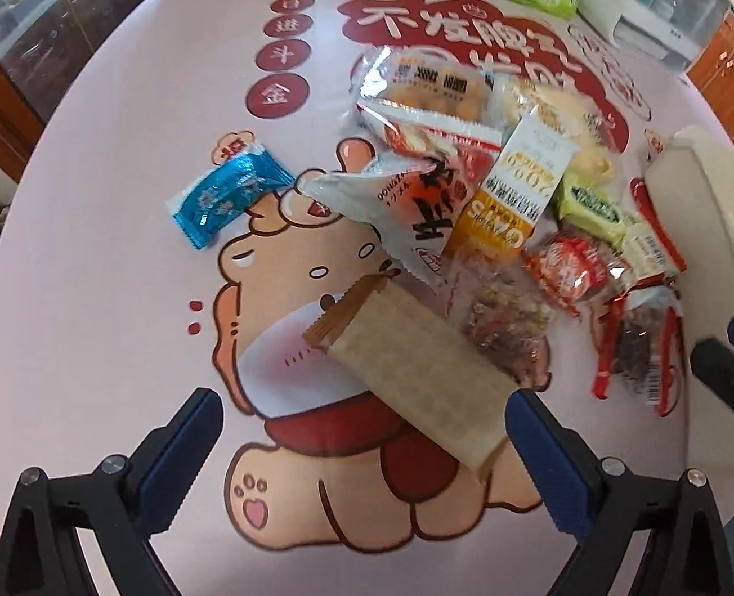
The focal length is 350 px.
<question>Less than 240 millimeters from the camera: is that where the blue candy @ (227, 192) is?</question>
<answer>yes</answer>
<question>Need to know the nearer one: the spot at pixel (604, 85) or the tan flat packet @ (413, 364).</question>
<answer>the tan flat packet @ (413, 364)</answer>
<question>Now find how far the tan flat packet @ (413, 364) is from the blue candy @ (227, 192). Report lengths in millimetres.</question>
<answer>approx. 148 millimeters</answer>
